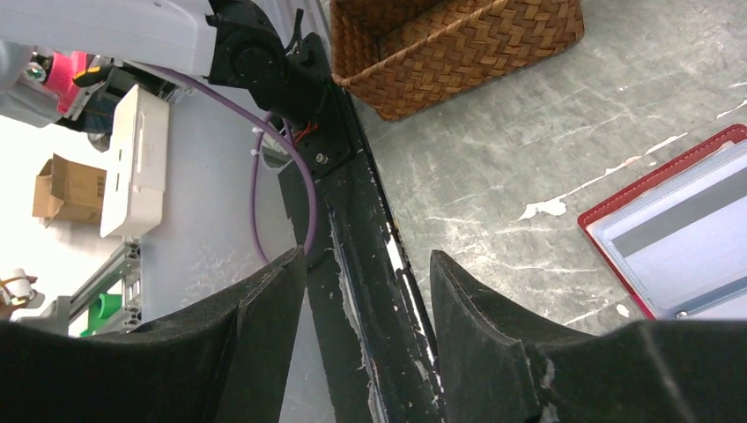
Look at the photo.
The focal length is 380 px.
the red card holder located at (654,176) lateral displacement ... right by 17.8 centimeters
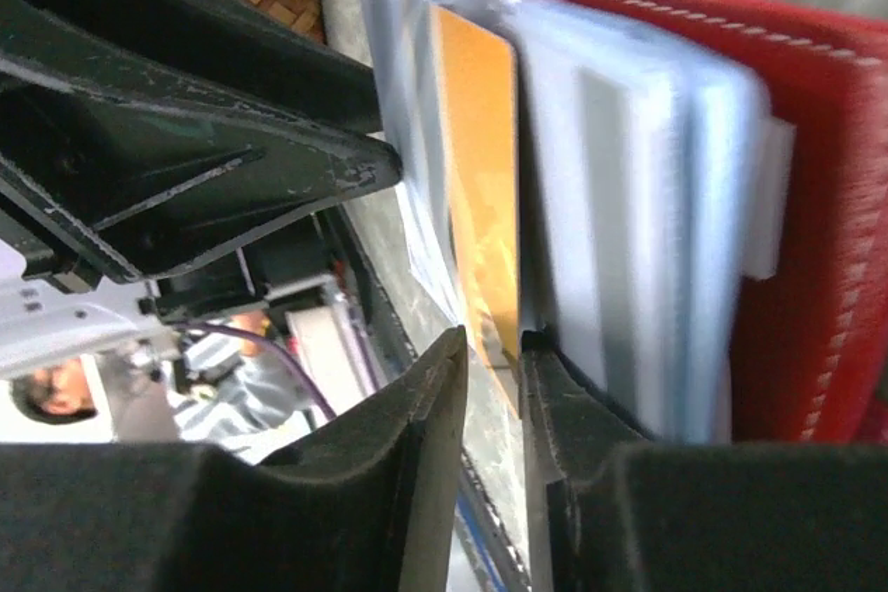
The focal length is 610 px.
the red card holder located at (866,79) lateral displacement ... right by 3.8 centimeters
